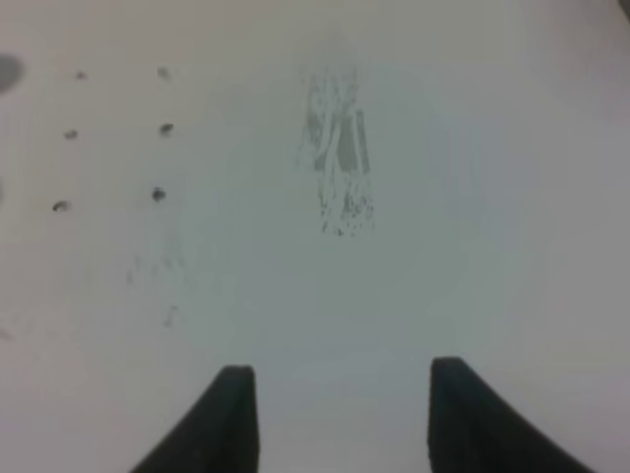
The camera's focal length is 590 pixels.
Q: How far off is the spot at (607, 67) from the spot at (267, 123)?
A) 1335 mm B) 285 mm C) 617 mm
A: B) 285 mm
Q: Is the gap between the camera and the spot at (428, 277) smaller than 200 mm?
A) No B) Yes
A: A) No
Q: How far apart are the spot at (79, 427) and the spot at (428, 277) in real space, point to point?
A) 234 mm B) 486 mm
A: A) 234 mm
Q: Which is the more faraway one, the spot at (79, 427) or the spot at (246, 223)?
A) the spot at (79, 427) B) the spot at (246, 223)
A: B) the spot at (246, 223)
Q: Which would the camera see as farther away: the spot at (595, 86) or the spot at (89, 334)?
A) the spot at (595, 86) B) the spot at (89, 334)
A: A) the spot at (595, 86)
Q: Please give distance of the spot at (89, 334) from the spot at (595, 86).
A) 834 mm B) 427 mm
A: B) 427 mm
